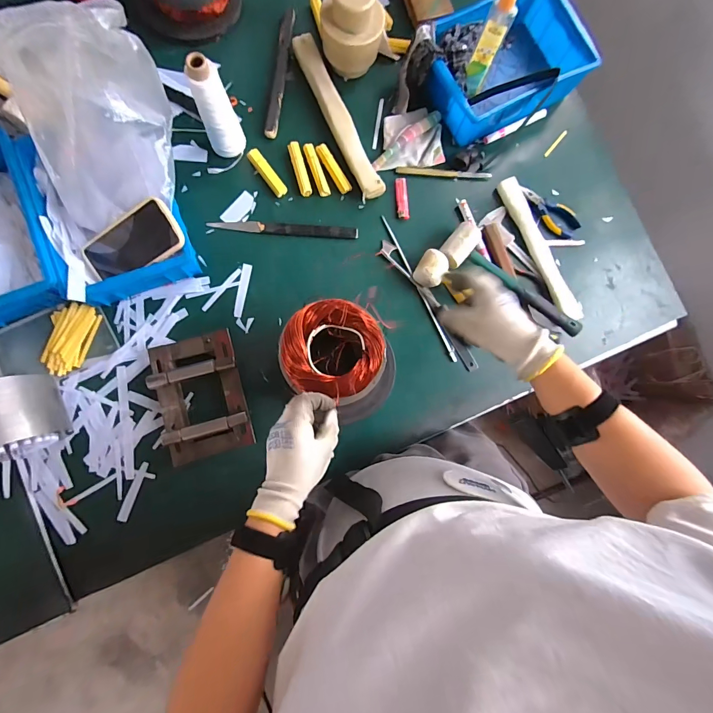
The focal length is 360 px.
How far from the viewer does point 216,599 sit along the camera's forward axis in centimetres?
34.9

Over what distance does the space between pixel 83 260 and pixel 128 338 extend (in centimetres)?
14.0

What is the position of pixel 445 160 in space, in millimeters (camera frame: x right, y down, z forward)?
(175, -383, 708)

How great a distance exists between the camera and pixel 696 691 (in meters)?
0.15

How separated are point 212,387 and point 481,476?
444mm

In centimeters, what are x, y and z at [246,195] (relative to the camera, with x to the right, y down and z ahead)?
(-20.5, -30.1, 67.6)

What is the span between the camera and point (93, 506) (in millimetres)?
595

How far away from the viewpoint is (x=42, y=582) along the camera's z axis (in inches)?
22.73

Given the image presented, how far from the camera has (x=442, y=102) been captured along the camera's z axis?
0.70 m

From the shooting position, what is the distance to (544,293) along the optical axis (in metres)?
0.70

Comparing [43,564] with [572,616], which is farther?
[43,564]

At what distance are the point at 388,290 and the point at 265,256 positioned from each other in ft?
0.77

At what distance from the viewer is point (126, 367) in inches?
24.39

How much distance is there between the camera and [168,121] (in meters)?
0.57

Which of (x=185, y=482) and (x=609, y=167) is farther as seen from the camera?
(x=609, y=167)

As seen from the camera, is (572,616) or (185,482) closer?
(572,616)

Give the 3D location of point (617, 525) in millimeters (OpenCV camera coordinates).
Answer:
(185, 120, 256)

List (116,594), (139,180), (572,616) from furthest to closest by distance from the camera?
(116,594) > (139,180) > (572,616)

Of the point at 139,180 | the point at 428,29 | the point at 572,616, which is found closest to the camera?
the point at 572,616

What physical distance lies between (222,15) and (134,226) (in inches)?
20.65

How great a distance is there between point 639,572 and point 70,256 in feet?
2.56

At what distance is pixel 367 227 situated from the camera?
68.4cm

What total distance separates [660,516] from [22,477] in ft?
2.75
